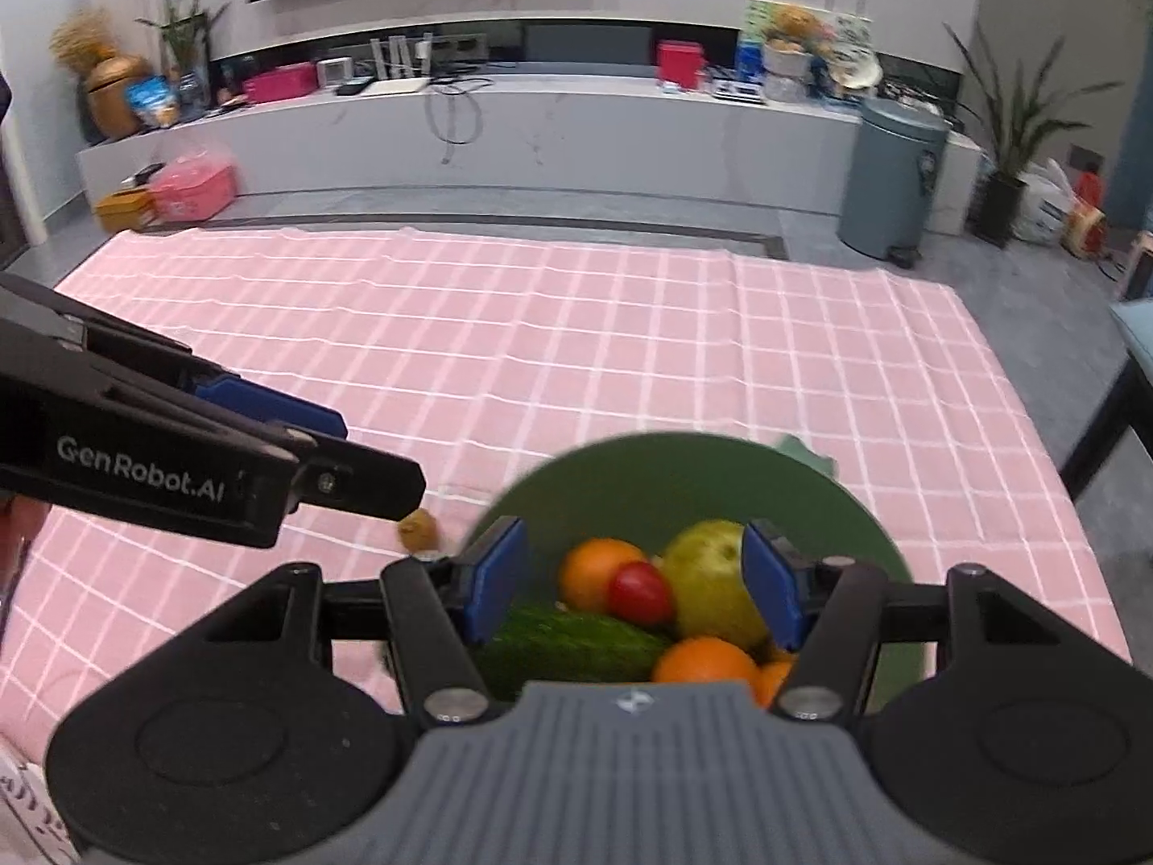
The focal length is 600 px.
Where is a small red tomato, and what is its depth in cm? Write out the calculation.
Location: (639, 591)
Edge pixels: (607, 592), (672, 597)
Apparent size = sqrt((672 - 607)^2 + (597 - 592)^2) = 65 px
True size: about 2.7 cm
Distance = focal length * true size / apparent size = 600 * 2.7 / 65 = 24.9 cm
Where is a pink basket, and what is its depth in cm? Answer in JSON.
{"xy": [192, 184], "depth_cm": 153.7}
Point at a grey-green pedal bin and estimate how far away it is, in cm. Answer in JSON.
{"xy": [890, 179], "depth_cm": 137.5}
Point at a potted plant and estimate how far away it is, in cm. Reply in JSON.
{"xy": [1006, 117], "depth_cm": 156.4}
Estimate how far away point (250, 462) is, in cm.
9.8
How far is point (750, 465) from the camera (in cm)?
28.5
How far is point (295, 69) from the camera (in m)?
1.63
